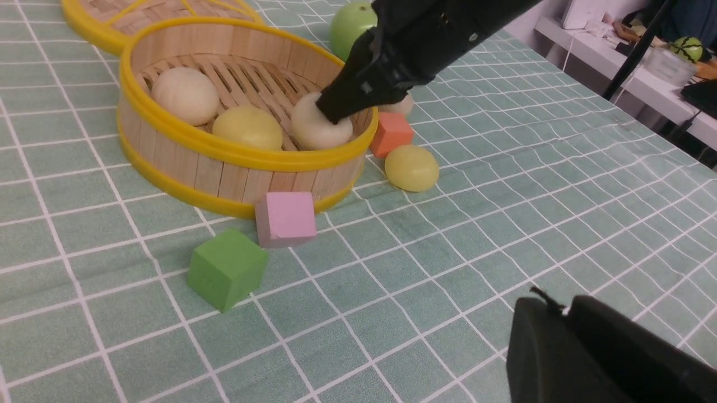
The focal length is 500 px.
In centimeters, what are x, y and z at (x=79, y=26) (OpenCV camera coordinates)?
(-28.3, -18.3, 51.1)

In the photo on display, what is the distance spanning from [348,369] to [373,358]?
21 millimetres

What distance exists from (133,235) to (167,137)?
0.241 ft

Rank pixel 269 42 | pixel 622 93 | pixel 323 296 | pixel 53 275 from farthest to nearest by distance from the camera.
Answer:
pixel 622 93, pixel 269 42, pixel 323 296, pixel 53 275

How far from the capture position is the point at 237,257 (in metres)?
0.327

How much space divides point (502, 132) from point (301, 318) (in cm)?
43.4

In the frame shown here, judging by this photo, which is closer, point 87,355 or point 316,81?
point 87,355

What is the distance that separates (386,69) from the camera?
36.1 cm

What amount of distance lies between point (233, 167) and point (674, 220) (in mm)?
566

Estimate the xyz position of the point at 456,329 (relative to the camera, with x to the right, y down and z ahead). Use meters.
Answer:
(0.073, 0.093, 0.388)

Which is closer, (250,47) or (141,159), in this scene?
(141,159)

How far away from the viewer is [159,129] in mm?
366

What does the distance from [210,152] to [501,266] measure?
272 mm

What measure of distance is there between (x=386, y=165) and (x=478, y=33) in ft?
0.596

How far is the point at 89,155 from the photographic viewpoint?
0.400 m

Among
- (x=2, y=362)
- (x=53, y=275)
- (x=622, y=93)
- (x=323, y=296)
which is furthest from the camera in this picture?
(x=622, y=93)

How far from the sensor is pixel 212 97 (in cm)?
42.1

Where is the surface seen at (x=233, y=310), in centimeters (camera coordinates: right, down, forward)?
(-8.5, 6.9, 33.8)

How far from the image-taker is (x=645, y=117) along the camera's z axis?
1.273 meters

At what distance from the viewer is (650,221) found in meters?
0.622

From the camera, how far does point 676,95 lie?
1181mm

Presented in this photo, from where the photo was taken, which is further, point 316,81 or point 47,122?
point 316,81

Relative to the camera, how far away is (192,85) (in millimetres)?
410
